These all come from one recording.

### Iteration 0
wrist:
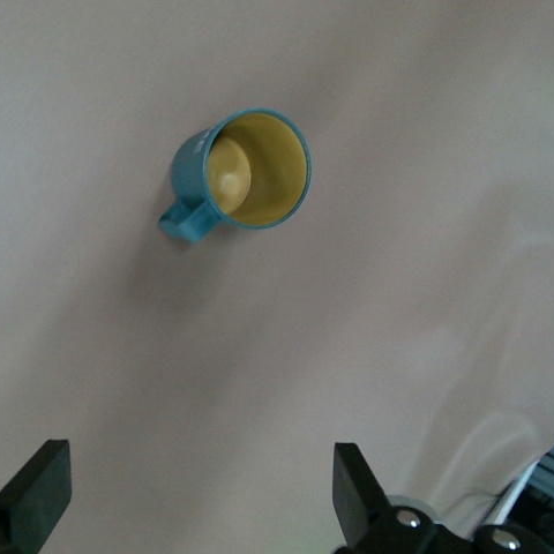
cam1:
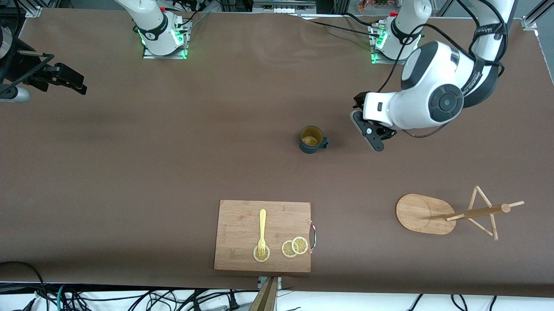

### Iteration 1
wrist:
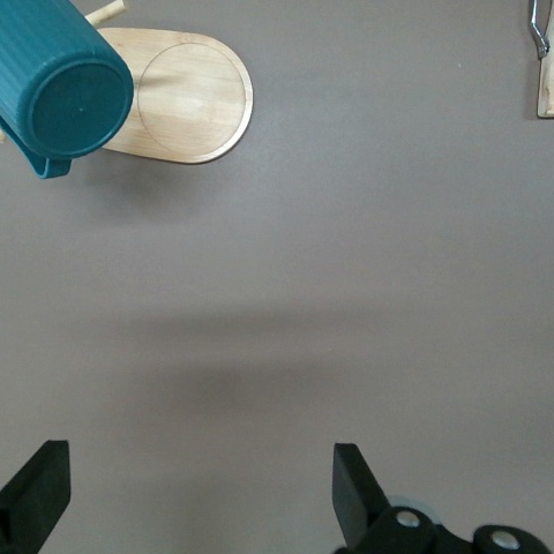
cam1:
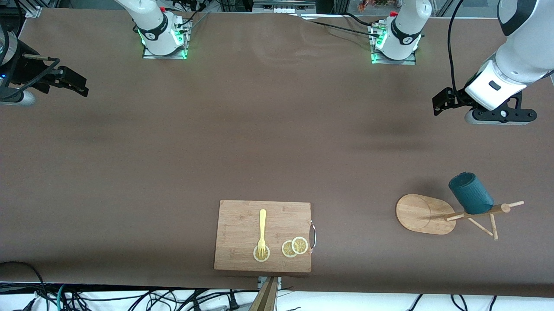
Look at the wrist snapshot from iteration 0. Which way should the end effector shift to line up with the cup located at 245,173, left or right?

Confirmed: right.

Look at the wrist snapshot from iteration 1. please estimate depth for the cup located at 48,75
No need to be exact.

Maybe 9 inches.

